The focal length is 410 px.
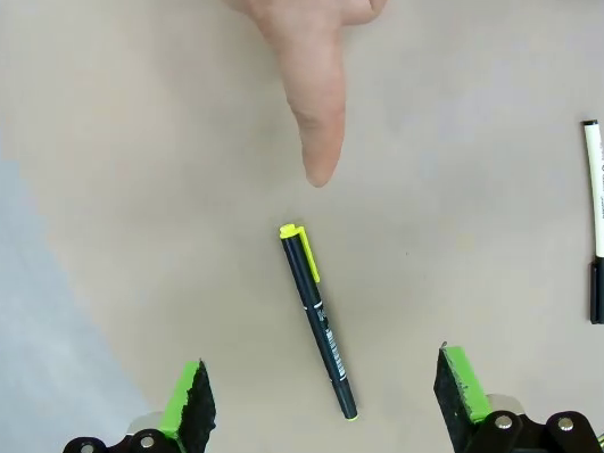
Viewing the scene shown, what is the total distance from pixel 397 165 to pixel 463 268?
74mm

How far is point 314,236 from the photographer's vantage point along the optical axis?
0.762 feet

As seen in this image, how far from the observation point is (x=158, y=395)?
261 millimetres

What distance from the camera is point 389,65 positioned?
21.1 centimetres

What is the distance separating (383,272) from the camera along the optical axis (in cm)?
23.5

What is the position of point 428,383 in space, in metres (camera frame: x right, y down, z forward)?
(0.083, 0.103, 0.249)

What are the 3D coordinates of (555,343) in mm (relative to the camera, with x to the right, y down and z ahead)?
(177, 80, 241)

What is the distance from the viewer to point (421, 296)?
23.7 centimetres

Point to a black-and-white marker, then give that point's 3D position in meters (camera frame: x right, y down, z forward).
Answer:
[597, 220], at (0.190, -0.005, 0.217)

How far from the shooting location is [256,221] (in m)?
0.232

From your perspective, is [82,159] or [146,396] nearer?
[82,159]

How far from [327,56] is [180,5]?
12.5cm

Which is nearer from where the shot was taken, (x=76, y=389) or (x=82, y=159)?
(x=82, y=159)

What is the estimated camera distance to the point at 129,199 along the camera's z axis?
23.3 cm

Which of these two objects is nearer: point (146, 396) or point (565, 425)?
point (565, 425)

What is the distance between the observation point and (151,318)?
248 millimetres

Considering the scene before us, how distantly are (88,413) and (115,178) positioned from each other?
1.244m

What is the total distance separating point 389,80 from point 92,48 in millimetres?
179
